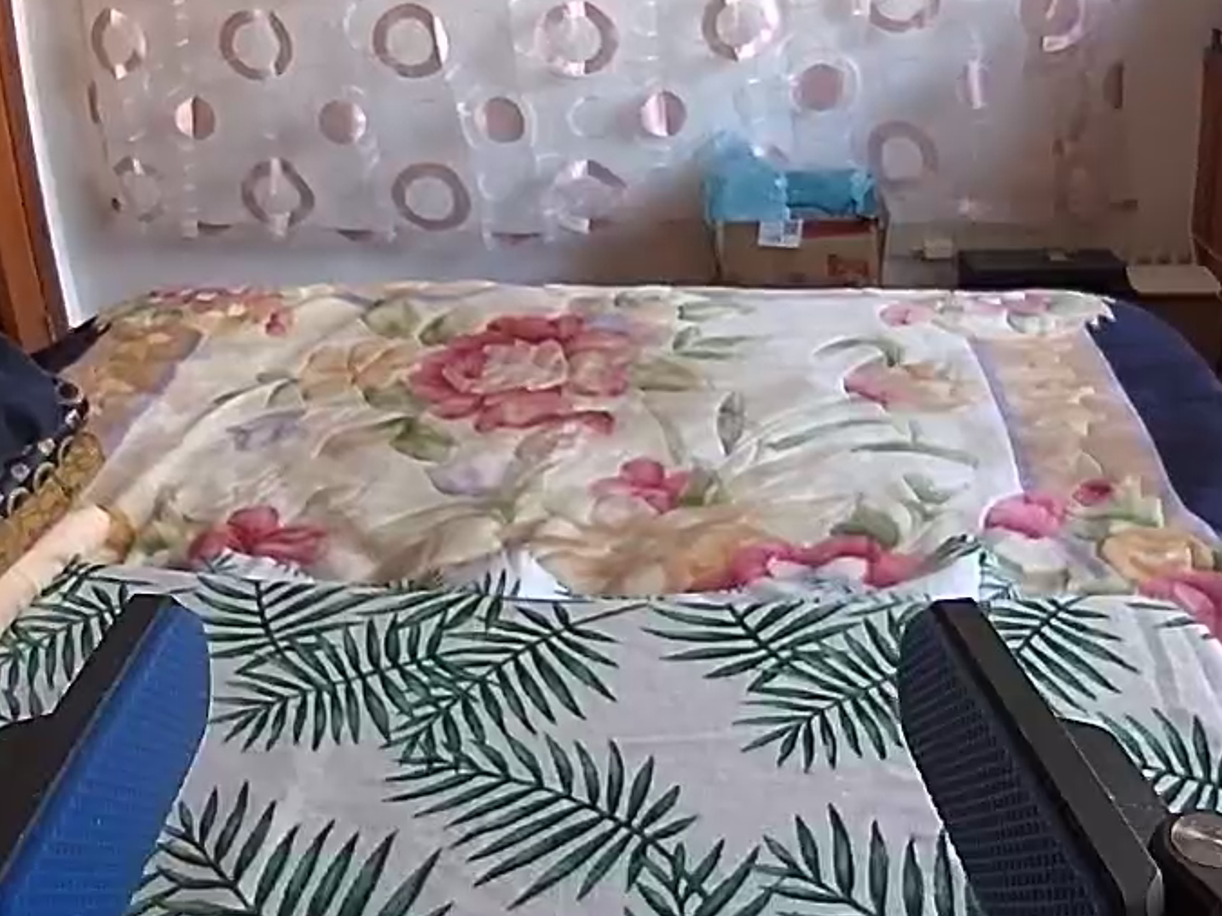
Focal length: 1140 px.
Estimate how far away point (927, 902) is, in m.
0.307
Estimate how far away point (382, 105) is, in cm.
215.1
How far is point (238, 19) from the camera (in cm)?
211.8
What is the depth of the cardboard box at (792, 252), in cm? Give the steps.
Real size ≈ 29.3 cm
Edges: (716, 252), (884, 252)
Apparent size = 884 - 716 = 168 px
Distance from the camera = focal length * real size / apparent size = 1140 * 29.3 / 168 = 198.8 cm
